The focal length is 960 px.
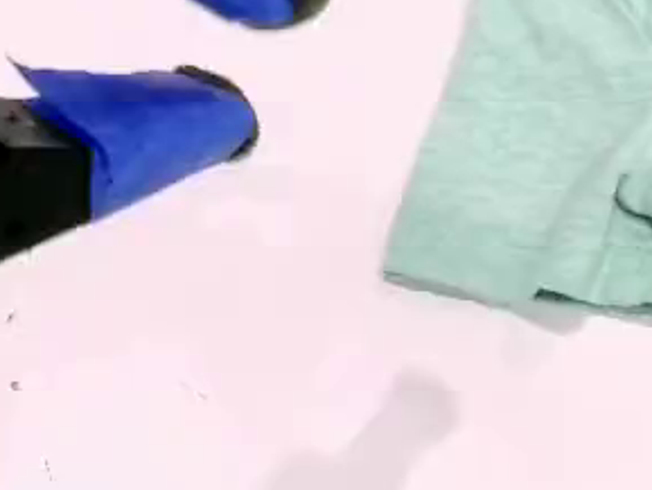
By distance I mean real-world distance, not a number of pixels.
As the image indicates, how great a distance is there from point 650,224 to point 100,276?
0.156 meters

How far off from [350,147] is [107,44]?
10.8cm

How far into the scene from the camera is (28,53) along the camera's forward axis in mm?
326

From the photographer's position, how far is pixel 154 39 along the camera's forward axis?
292 mm

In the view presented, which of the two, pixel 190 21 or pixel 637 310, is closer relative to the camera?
pixel 637 310

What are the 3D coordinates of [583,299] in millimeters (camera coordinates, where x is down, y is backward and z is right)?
(12, -195, 51)

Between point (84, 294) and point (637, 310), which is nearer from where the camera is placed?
point (637, 310)

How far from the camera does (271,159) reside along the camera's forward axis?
255mm

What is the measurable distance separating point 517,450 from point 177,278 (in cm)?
10.7

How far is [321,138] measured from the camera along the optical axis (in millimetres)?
247

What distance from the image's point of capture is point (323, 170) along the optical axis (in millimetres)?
245

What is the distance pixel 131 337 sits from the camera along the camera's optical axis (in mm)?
268

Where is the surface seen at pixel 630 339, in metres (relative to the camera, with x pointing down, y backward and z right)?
(0.020, -0.193, 0.060)

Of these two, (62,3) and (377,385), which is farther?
(62,3)

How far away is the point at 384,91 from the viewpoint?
23.9 centimetres

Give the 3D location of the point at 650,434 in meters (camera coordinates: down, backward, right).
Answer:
(0.039, -0.187, 0.061)

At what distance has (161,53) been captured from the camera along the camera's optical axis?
0.947 ft

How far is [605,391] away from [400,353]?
47 mm

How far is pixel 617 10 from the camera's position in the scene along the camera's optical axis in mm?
200

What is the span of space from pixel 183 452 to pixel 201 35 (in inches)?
5.04
